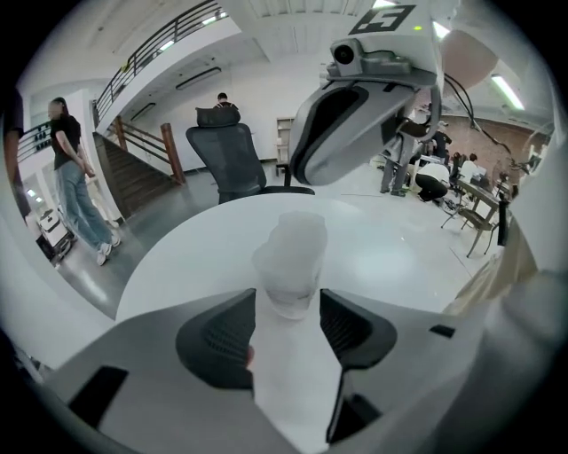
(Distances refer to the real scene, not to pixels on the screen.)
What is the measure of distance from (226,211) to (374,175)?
147.61 inches

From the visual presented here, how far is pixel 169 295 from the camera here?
14.6 centimetres

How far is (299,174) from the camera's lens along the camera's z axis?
0.270 feet

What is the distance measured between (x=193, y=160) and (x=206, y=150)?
11.527 feet

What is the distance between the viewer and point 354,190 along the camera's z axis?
2.254m

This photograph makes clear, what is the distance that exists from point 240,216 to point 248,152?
87.4cm

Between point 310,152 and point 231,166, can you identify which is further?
point 231,166

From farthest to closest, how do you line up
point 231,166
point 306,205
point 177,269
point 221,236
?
1. point 231,166
2. point 306,205
3. point 221,236
4. point 177,269

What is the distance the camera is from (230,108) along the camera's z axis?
772mm

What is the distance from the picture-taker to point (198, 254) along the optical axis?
219 millimetres

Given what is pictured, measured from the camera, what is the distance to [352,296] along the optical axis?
0.235 ft

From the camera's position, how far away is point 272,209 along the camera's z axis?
1.061ft

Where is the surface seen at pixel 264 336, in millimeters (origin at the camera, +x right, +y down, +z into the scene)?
(-25, 126, 125)

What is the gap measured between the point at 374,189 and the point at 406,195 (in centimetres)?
68.0

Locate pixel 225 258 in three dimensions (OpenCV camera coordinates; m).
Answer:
(-0.107, 0.058, 0.219)

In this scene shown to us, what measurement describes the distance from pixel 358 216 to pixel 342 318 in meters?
0.251

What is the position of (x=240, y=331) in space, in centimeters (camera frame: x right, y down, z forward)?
(-2.8, 6.5, 6.7)

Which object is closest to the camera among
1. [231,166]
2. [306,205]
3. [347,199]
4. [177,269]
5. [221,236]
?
[177,269]

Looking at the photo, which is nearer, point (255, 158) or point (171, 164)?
point (255, 158)

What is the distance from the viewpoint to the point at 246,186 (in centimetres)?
95.1

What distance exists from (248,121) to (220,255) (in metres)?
3.615

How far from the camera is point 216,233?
26.6cm

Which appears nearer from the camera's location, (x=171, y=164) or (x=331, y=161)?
(x=331, y=161)
